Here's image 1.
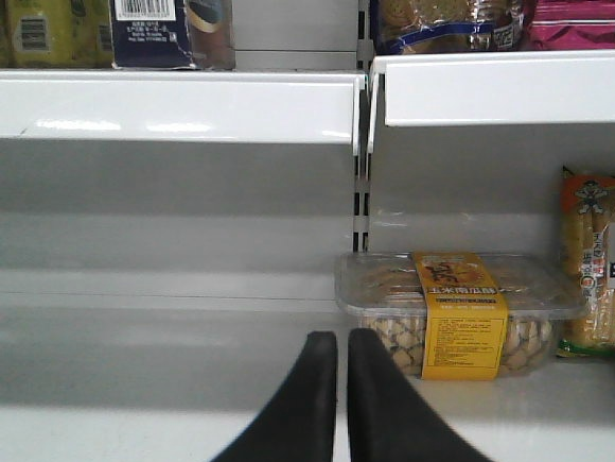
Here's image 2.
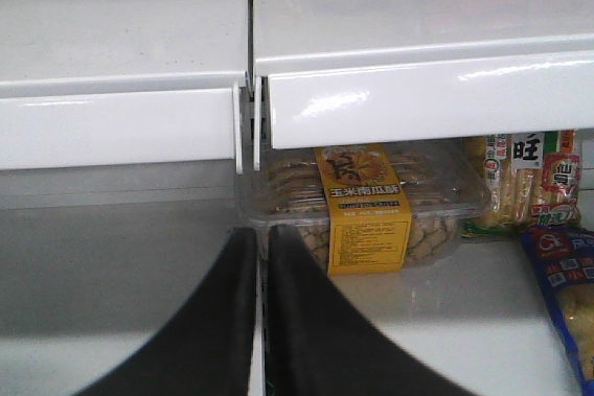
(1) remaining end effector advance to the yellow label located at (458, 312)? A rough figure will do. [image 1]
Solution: 326 mm
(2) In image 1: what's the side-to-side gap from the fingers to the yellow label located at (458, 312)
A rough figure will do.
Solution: 111 mm to the right
